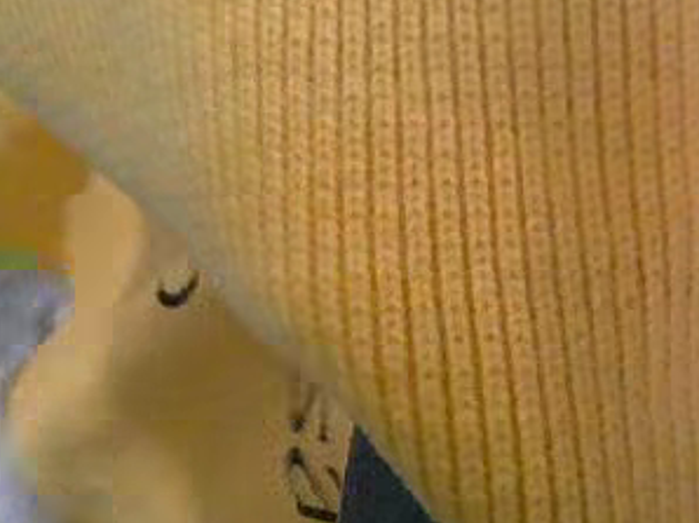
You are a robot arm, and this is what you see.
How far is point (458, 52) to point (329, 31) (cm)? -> 0.8 cm.
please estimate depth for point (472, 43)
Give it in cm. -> 5.8 cm.
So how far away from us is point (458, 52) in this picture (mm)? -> 59 mm.
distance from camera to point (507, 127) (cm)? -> 5.8 cm.
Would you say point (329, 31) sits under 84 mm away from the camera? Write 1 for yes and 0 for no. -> 1
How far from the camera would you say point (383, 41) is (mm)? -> 59 mm.
